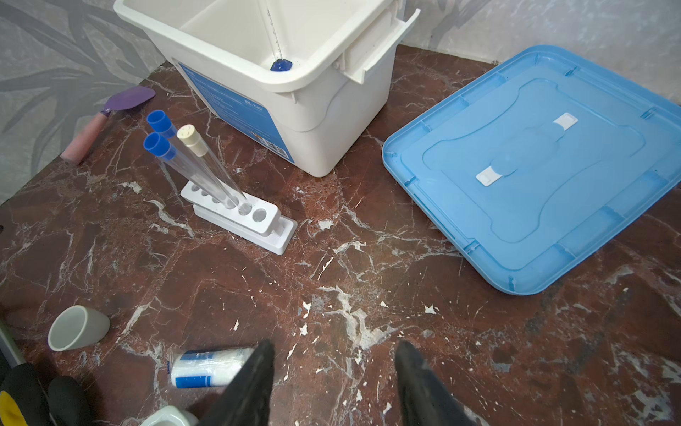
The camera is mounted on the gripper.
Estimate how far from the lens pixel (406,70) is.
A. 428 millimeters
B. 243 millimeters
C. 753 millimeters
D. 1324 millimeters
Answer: A
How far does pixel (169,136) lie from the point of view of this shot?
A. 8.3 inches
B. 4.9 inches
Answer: A
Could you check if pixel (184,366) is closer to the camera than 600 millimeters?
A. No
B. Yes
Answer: B
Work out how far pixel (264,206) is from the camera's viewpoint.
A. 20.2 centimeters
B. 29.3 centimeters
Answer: B
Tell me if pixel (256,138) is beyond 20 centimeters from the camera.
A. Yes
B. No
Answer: A
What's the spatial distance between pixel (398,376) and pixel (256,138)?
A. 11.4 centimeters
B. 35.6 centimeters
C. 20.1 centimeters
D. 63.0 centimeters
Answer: B
